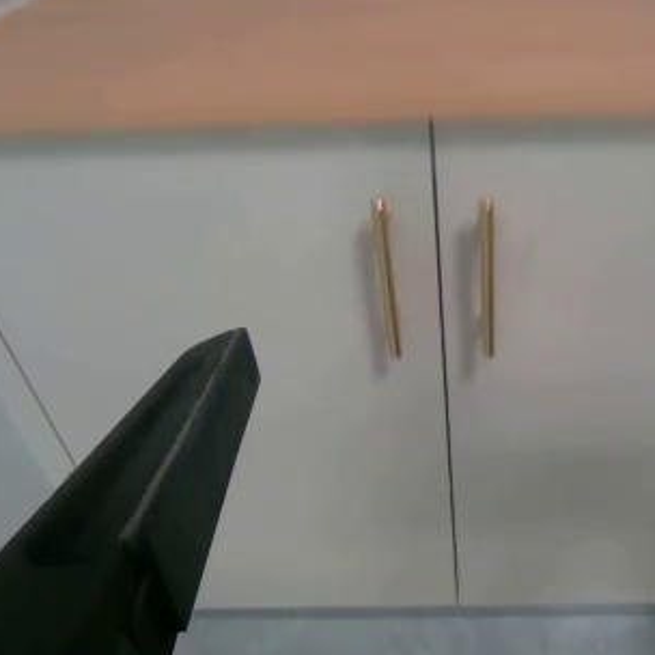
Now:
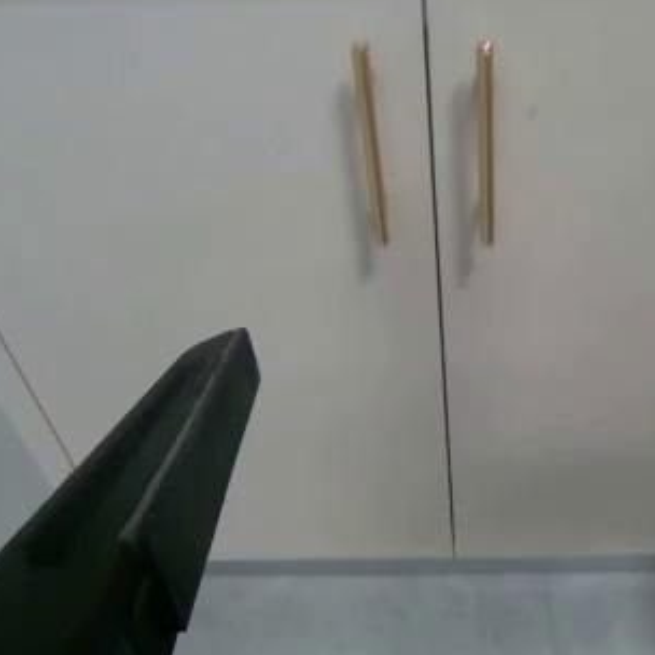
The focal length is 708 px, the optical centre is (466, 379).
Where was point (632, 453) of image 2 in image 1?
[620, 518]
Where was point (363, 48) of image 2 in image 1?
[381, 207]
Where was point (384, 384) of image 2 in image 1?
[394, 462]
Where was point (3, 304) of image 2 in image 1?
[51, 397]
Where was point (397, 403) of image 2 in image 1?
[406, 477]
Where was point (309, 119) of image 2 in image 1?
[330, 252]
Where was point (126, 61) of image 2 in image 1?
[170, 207]
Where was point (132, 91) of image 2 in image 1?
[175, 231]
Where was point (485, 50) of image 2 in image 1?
[487, 206]
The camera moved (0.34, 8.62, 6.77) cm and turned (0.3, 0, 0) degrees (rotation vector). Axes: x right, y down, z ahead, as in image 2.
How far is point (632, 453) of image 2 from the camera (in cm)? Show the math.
Match in image 1: (620, 518)
Lens distortion: small
Without the rotation = (620, 518) rotated by (-0.3, 0, 0) degrees = (620, 522)
Shift in y = 522 - 453 = 69 px
Pixels from centre = 522 - 379 = 143 px
Depth = (focal length * move down - pixels from centre * move ahead) / shift = (708 * 8.62 - 143 * 6.77) / 69 = (6102.96 - 968.11) / 69 = 5134.85 / 69 = 74.4 cm
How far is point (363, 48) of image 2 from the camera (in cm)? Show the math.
Match in image 1: (381, 207)
Lens distortion: small
Without the rotation = (381, 207) rotated by (-0.3, 0, 0) degrees = (381, 211)
Shift in y = 211 - 48 = 163 px
Pixels from centre = 211 - 379 = -168 px
Depth = (focal length * move down - pixels from centre * move ahead) / shift = (708 * 8.62 - (-168) * 6.77) / 163 = (6102.96 - (-1137.36)) / 163 = 7240.32 / 163 = 44.4 cm
